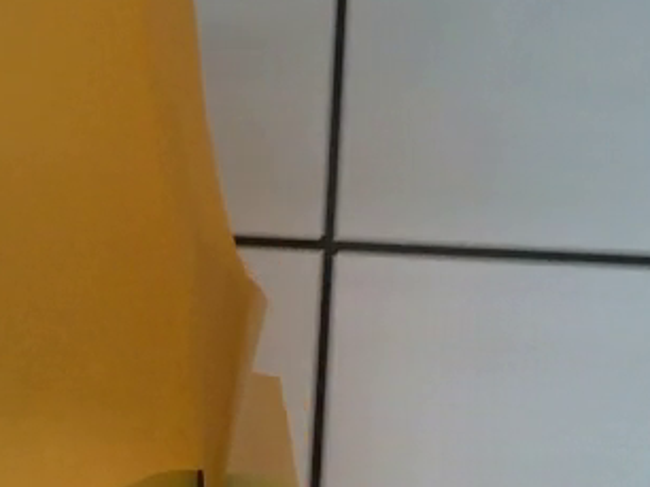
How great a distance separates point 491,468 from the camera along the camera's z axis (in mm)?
229

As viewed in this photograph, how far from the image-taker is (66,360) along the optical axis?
170 millimetres

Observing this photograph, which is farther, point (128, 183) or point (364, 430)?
point (364, 430)

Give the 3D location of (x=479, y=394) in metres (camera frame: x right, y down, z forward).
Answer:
(0.040, 0.040, 0.233)

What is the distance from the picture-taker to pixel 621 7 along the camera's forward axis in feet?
0.828

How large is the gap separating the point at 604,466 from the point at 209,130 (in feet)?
0.461

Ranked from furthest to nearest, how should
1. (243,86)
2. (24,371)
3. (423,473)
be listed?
(243,86) → (423,473) → (24,371)

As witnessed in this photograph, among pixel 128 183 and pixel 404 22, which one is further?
pixel 404 22

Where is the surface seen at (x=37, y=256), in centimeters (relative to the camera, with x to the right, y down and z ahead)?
(-6.2, 0.3, 17.4)

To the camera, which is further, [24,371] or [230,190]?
[230,190]

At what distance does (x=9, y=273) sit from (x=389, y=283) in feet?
0.354

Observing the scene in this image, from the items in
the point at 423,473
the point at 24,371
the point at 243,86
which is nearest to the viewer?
the point at 24,371

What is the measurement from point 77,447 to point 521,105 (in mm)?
156

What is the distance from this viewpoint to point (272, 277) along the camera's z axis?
242 mm

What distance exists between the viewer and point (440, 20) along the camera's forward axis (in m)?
0.255

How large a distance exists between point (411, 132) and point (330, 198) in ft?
0.099

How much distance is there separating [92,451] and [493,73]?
6.15 inches

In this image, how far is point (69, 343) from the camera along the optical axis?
171 mm

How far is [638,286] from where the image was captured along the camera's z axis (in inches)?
9.31

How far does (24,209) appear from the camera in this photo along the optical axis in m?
0.176

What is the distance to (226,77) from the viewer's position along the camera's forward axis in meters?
0.255

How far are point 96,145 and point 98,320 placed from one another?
1.51 inches

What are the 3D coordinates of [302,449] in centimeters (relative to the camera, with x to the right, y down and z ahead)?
(-0.7, 5.6, 23.2)
